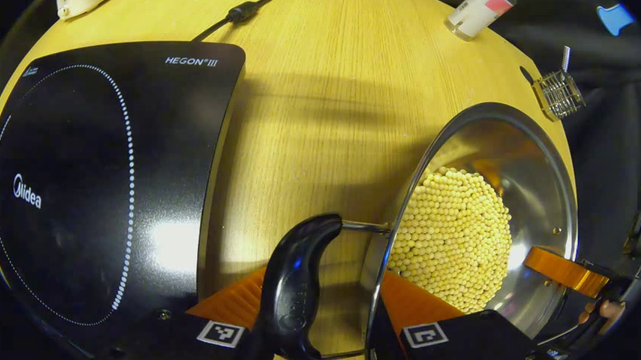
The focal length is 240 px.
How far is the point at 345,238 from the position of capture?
6.15 inches

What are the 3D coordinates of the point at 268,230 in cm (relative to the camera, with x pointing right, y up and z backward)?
(-3.2, -3.5, -14.3)

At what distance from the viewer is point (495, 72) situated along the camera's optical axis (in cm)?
27.6

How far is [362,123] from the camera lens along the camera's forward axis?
180 millimetres

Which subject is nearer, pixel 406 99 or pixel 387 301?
pixel 387 301

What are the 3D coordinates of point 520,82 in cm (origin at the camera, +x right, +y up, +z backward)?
(38.0, 20.4, -29.8)

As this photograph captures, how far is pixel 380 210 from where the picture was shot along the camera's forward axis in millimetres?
165

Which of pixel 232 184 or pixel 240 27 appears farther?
pixel 240 27

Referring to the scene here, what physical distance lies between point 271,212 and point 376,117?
11.7 cm

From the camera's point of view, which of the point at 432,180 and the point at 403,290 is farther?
the point at 432,180

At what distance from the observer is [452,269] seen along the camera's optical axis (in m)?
0.16

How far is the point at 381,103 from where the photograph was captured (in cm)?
19.0

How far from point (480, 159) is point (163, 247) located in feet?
0.77

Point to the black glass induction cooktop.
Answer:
[93, 172]

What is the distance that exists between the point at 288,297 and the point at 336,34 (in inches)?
9.99

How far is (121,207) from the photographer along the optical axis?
0.264 feet

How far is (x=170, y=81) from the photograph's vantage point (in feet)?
0.32

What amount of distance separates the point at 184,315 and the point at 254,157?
114mm
